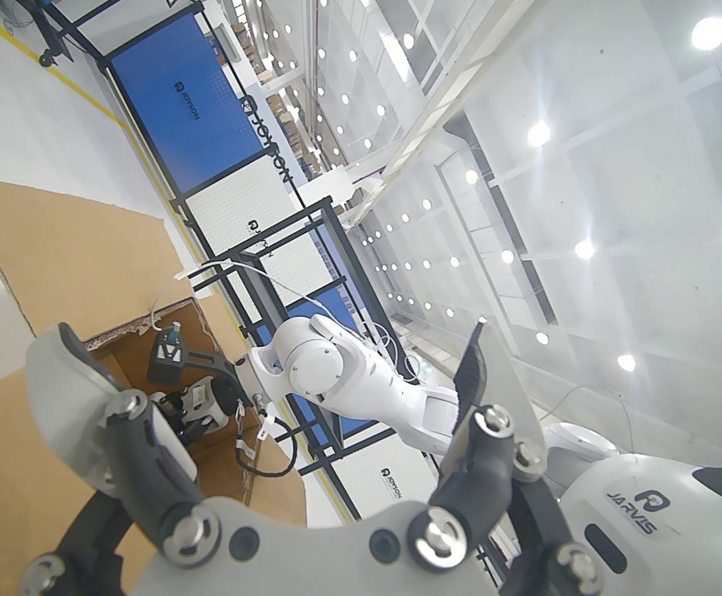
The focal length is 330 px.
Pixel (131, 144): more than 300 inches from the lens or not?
No.
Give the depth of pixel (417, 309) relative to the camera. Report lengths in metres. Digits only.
7.316
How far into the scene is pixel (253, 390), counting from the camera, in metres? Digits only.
0.397
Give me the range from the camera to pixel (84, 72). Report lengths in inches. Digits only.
93.2
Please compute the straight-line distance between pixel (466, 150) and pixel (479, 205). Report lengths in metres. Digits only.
0.921
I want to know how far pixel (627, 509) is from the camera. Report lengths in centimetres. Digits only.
39.7
